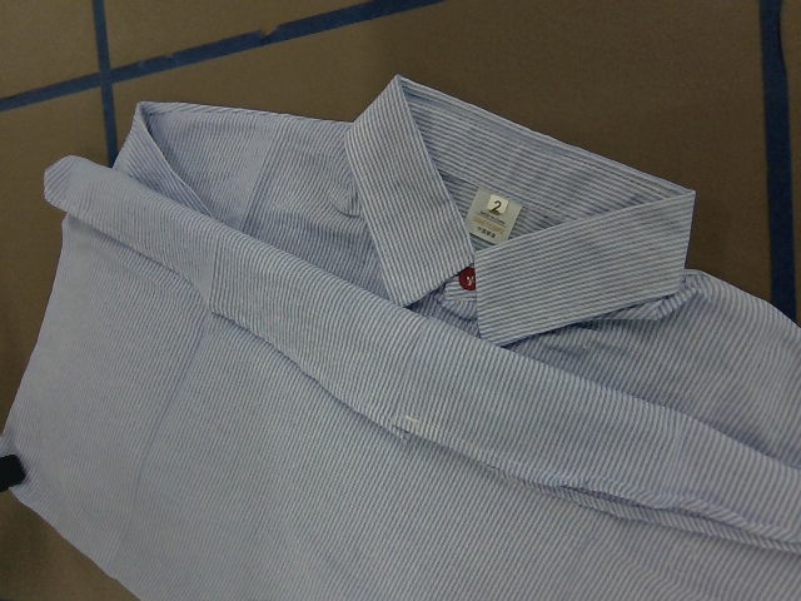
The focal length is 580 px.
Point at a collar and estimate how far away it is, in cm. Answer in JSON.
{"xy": [607, 251], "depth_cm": 27.6}
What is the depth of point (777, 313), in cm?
25.9
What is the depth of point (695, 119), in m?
0.274
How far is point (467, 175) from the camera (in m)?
0.308
